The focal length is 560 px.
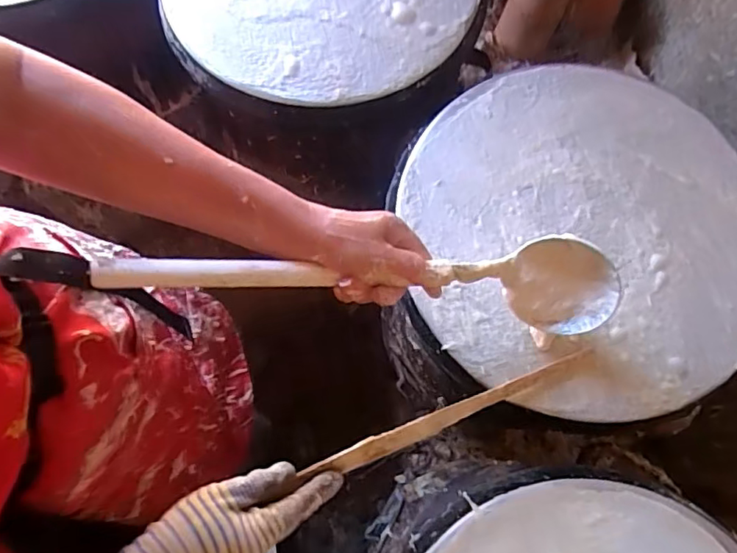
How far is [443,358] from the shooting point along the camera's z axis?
54.6 centimetres

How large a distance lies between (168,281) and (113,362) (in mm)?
99

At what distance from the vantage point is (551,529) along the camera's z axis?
19.28 inches

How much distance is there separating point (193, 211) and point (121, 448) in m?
0.206

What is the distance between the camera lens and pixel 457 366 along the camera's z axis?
538 mm

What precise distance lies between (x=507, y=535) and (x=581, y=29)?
3.490ft

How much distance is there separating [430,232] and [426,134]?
11.4 centimetres

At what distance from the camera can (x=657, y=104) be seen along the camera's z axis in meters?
0.615

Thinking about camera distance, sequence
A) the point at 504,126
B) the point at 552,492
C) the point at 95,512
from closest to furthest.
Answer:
1. the point at 95,512
2. the point at 552,492
3. the point at 504,126

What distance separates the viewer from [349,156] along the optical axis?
0.727m

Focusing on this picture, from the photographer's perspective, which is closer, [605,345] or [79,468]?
[79,468]

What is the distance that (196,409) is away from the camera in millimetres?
625

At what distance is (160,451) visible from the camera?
1.761ft

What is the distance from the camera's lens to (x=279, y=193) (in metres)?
0.399

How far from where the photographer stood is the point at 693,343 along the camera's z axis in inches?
21.09

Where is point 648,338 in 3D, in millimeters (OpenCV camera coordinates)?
(268, 59, 533)

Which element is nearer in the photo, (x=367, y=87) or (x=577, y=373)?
(x=577, y=373)

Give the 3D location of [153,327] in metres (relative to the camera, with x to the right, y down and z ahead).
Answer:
(-0.205, 0.049, 0.529)

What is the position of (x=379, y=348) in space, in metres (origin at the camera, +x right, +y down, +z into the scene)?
(0.025, 0.167, 1.282)

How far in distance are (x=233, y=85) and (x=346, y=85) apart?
126 mm

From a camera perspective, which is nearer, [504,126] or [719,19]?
[504,126]

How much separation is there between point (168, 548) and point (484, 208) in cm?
40.9

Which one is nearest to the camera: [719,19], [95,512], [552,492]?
[95,512]
